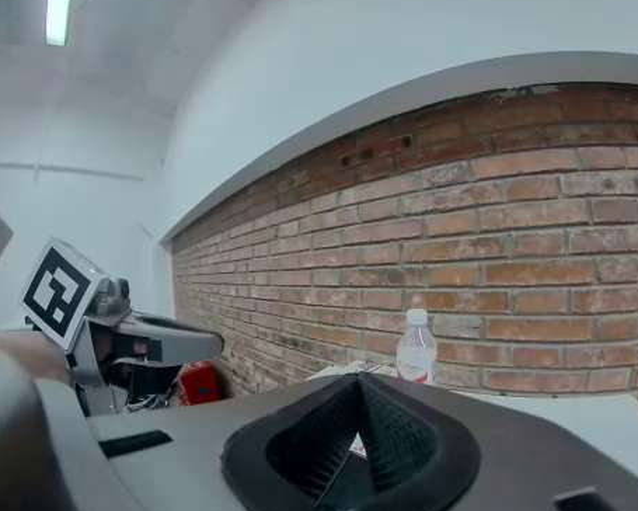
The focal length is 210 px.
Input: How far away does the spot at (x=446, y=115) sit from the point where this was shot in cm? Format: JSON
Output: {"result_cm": 41.5}
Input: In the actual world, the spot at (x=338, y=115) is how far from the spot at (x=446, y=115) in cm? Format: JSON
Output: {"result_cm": 27.1}
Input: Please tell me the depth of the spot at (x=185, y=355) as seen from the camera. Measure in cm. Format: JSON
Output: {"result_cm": 17.5}
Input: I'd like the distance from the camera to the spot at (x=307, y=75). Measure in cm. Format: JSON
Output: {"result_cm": 55.3}
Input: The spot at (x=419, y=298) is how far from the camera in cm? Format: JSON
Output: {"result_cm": 45.2}
